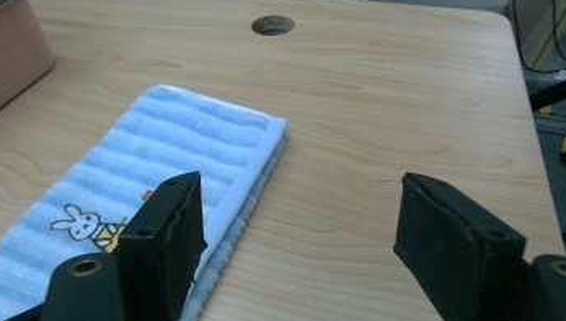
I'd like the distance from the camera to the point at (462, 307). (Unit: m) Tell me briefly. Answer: Somewhere near 0.072 m.
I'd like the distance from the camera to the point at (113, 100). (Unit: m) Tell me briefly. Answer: Somewhere near 0.318 m.
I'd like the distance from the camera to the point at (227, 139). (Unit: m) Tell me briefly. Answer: Somewhere near 0.254 m.
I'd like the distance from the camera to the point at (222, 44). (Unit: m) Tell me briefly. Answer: Somewhere near 0.380 m.
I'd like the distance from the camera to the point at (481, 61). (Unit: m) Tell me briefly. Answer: Somewhere near 0.341 m.
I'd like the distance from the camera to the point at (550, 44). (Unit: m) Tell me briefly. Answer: Somewhere near 1.279 m.
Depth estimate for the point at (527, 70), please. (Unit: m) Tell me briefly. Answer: Somewhere near 1.339 m.
